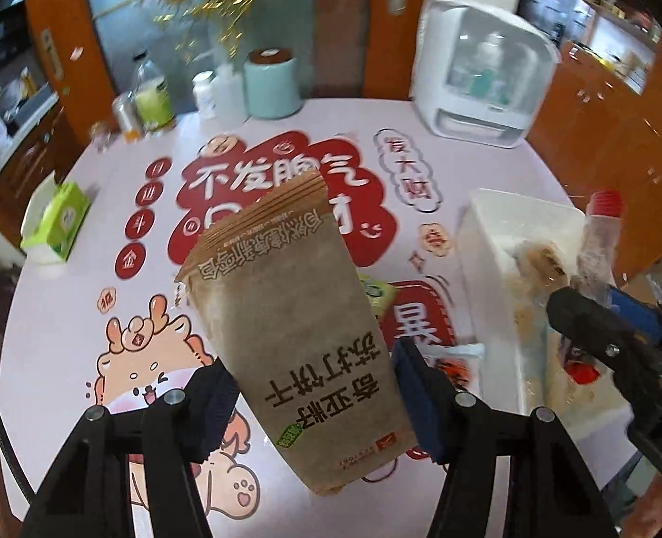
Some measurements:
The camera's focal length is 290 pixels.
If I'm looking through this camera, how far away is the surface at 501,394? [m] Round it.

0.22 m

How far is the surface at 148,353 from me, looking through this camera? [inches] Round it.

11 in

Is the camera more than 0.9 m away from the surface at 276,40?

No

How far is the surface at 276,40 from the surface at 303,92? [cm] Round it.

15 cm

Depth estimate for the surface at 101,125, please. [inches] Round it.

17 in

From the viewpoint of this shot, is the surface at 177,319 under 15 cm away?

No

